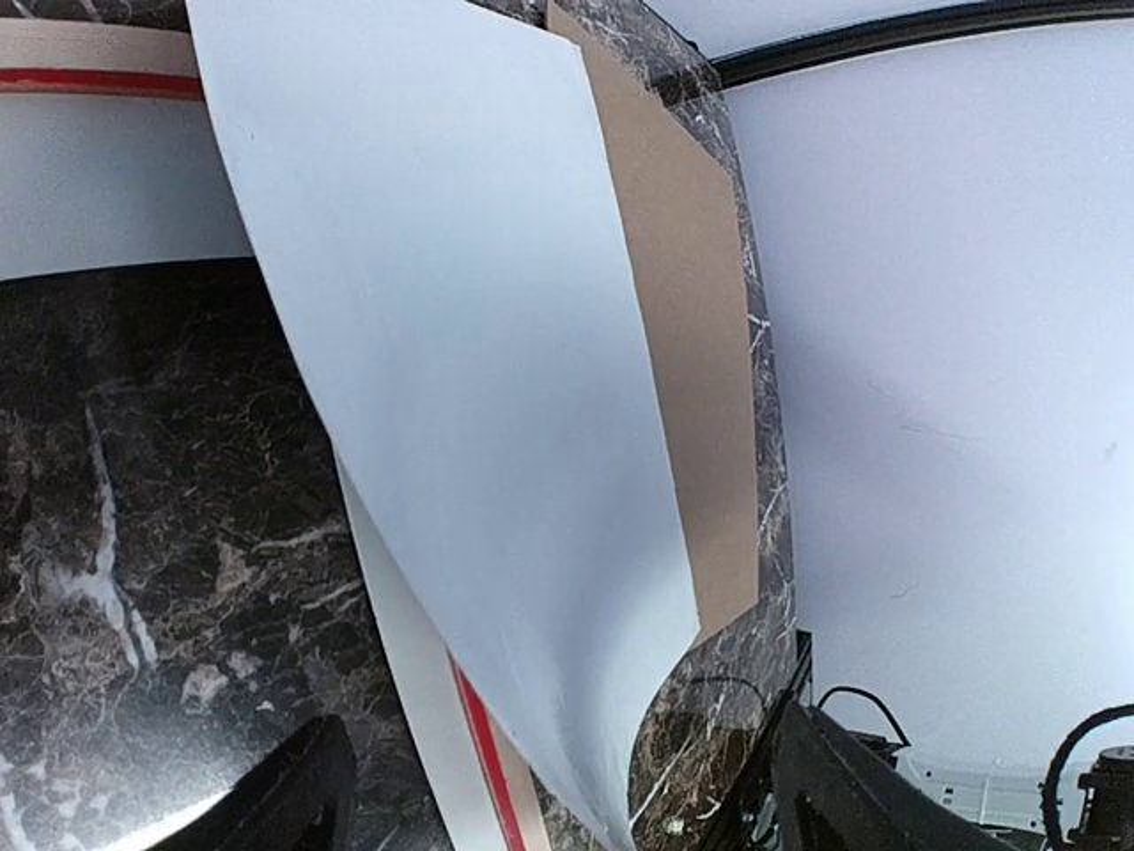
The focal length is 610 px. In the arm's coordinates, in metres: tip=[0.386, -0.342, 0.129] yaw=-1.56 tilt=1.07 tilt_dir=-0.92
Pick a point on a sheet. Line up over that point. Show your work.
Sheet: at (415, 158)
Where the gripper would land: (251, 645)
Error right in the image ≈ 0.055 m
Error up in the image ≈ 0.176 m
Image right, in the arm's axes = (cos(yaw), sin(yaw)) = (cos(-1.56), sin(-1.56)) = (0.011, -1.000)
Image up, in the arm's axes = (-sin(yaw), cos(yaw)) = (1.000, 0.011)
Move = error right × image right + error up × image up = 0.055 × (0.011, -1.000) + 0.176 × (1.000, 0.011) = (0.177, -0.053) m
Target = tip + move = (0.386, -0.342) + (0.177, -0.053) = (0.563, -0.395) m
Length of the move = √(0.177² + (-0.053)²) = 0.185 m
Lined up to begin with (within 0.02 m)? 0.185 ≥ 0.02, so no
